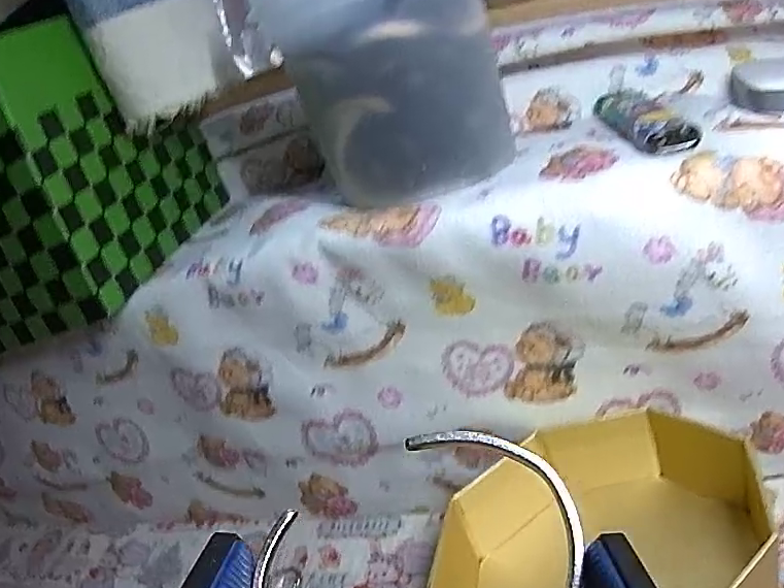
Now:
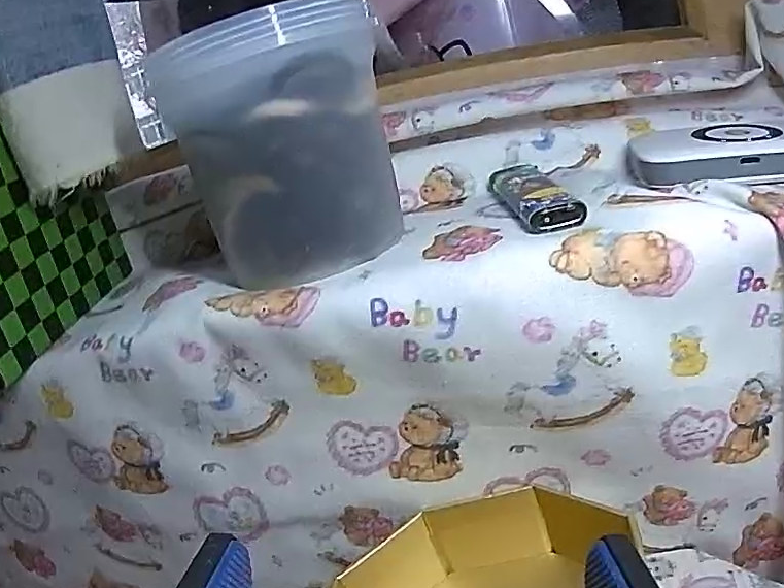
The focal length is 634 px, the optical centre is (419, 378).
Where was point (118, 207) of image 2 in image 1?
[214, 137]
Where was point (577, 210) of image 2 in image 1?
[690, 134]
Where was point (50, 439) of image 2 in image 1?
[153, 368]
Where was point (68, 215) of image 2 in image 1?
[164, 145]
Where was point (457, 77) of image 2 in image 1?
[557, 3]
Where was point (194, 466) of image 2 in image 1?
[303, 390]
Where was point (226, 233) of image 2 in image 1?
[337, 155]
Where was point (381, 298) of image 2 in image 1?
[503, 216]
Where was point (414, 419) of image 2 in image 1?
[531, 338]
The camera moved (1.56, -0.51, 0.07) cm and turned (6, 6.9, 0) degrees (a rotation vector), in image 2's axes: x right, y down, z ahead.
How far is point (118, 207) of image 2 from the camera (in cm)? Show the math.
In image 1: (214, 137)
Lens distortion: too large to triangulate
Depth ~ 32.8 cm
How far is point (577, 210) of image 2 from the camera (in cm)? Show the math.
In image 1: (690, 134)
Lens distortion: too large to triangulate
Depth ~ 22.1 cm
